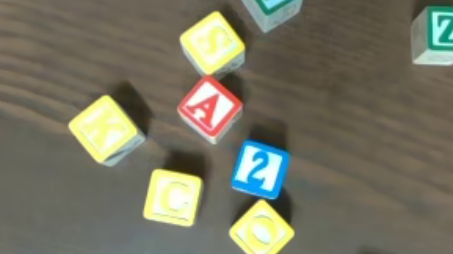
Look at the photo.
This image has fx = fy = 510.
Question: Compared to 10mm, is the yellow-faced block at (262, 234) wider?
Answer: yep

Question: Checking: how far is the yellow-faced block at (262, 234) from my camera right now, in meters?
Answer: approximately 0.307m

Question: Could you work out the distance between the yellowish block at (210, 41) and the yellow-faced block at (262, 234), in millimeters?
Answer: approximately 122mm

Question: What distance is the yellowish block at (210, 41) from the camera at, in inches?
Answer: approximately 12.3in

